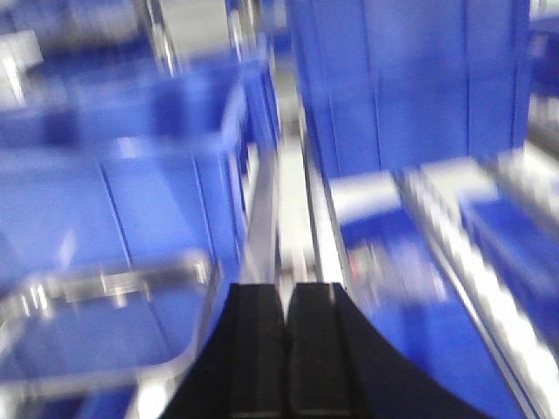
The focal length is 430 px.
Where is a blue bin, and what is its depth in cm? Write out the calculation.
Position in the image: (410, 83)
Edge pixels: (300, 89), (528, 89)
Span in the image = 528 - 300 = 228 px
Physical span ~ 34.2 cm
Depth = focal length * physical span / span in the image = 430 * 34.2 / 228 = 64.5 cm
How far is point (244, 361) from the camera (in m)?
0.084
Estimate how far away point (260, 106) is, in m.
0.751
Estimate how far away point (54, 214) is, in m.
0.487
